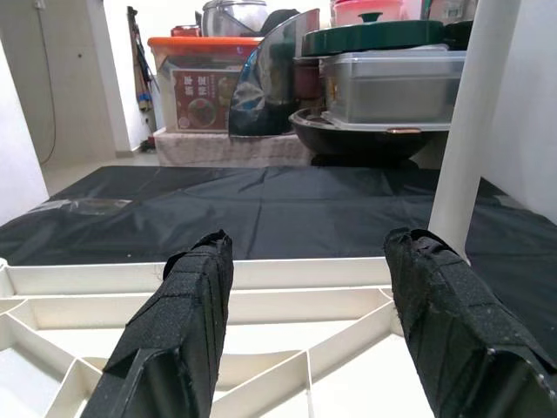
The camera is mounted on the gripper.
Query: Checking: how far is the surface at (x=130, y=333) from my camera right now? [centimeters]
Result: 6.4 centimeters
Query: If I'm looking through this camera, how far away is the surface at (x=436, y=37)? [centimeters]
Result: 72.3 centimeters
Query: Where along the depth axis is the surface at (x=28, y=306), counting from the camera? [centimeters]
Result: 30.7 centimeters
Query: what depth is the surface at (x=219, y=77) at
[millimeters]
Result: 1043 millimeters
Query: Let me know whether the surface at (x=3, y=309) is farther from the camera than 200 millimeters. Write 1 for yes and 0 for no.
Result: 1
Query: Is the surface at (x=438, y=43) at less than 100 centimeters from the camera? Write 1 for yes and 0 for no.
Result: 1
